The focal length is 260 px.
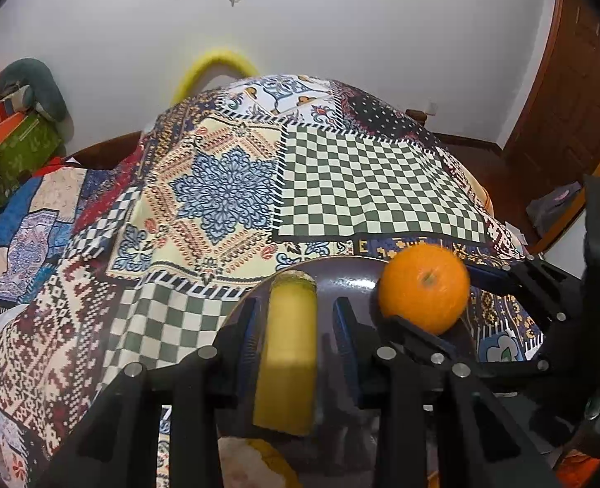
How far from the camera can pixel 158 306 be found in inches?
6.79

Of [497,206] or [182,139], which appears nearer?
[182,139]

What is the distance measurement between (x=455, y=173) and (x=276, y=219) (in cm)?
32.3

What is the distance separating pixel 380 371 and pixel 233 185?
0.257m

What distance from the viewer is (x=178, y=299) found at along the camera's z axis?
0.189 meters

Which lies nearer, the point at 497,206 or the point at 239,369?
the point at 239,369

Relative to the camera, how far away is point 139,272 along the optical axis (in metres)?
0.199

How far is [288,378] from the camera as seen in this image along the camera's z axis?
0.442 feet

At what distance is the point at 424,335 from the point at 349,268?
3.47 inches

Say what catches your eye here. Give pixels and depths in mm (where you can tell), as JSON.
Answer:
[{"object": "wooden door", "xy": [566, 98]}, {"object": "dark round plate", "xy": [351, 275], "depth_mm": 198}, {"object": "orange", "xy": [424, 289], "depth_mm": 140}]

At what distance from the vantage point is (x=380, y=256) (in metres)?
0.229

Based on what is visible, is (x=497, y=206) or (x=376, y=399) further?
(x=497, y=206)

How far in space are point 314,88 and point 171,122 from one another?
0.861 ft

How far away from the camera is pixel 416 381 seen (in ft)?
0.201

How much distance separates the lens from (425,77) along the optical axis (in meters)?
1.114

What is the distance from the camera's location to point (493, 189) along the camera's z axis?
1296mm

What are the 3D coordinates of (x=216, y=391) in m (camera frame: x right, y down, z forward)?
(-0.024, 0.043, 0.062)

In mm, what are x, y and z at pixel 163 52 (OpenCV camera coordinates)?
(-619, -868, 785)
